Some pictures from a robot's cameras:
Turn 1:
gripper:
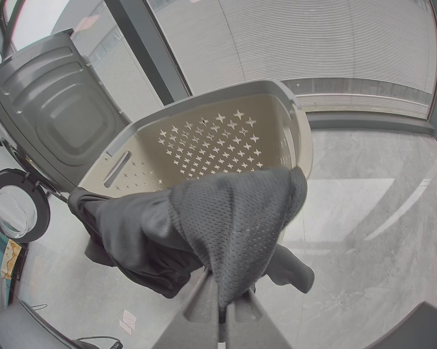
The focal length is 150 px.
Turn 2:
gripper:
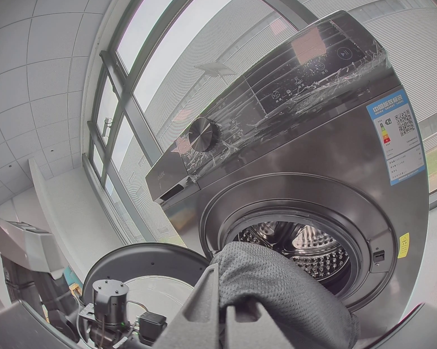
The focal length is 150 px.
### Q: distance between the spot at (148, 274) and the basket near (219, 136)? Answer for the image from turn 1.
303 millimetres

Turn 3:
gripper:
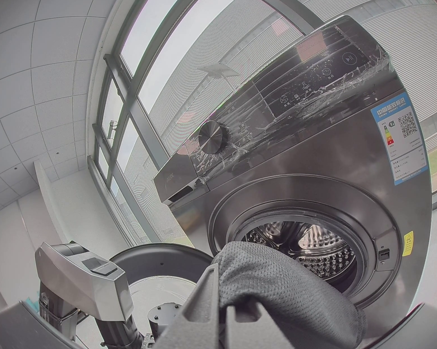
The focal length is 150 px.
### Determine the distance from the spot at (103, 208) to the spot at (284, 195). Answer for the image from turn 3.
4119 millimetres

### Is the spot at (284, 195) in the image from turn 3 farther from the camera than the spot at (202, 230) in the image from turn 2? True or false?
false

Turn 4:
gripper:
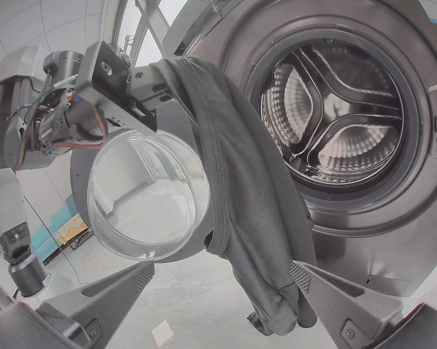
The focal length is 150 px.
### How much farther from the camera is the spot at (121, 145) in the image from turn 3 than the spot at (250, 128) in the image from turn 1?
1751 millimetres

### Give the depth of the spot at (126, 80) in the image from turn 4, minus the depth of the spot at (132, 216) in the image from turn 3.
-2654 millimetres

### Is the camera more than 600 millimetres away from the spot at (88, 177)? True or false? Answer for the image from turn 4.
false

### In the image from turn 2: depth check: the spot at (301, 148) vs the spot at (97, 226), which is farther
the spot at (97, 226)

